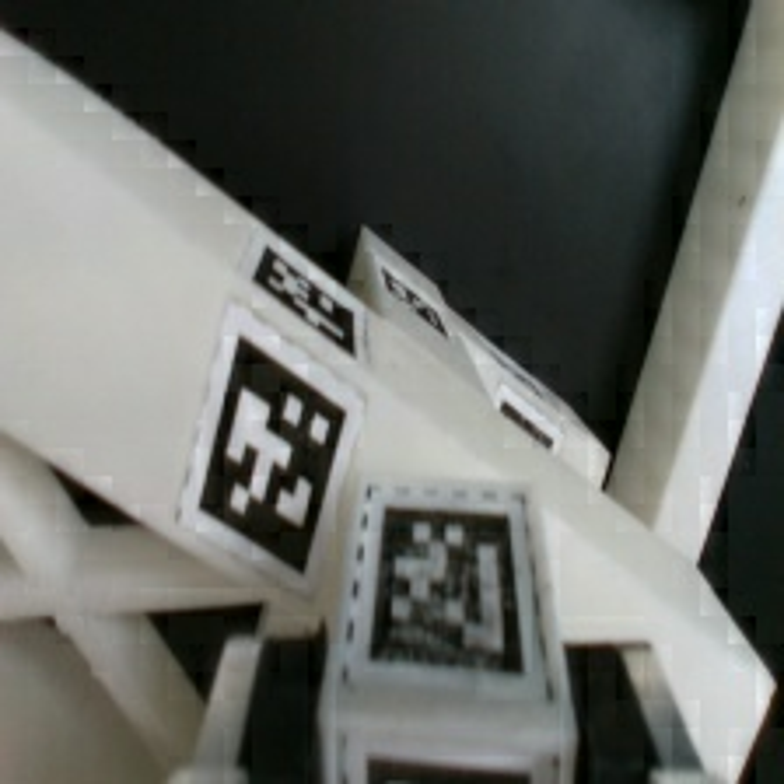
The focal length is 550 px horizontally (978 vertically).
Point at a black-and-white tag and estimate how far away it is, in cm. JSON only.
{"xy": [271, 460], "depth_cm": 10.6}
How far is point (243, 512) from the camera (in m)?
0.11
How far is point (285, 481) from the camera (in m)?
0.11
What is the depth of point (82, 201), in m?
0.10
